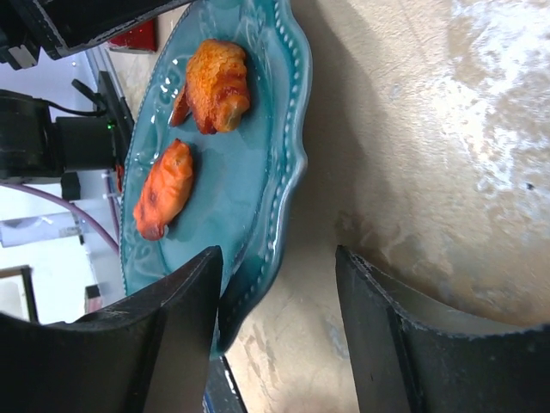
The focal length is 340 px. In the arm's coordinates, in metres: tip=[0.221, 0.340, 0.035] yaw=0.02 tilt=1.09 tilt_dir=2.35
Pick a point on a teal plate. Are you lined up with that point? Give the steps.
Teal plate: pixel (249, 168)
Spot straight below the gripper: (319, 243)
Error right in the image ≈ -0.032 m
Error up in the image ≈ 0.036 m
Image right, in the arm's axes = (cos(yaw), sin(yaw)) = (cos(0.02), sin(0.02)) = (1.000, 0.020)
Image up, in the arm's axes = (-sin(yaw), cos(yaw)) = (-0.020, 1.000)
Move = error right × image right + error up × image up = -0.032 × (1.000, 0.020) + 0.036 × (-0.020, 1.000) = (-0.033, 0.035) m
Goal = tip + move = (0.221, 0.340) + (-0.033, 0.035) = (0.188, 0.375) m
Length of the move = √((-0.033)² + 0.035²) = 0.048 m
Lined up (within 0.02 m)? 0.048 ≥ 0.02, so no
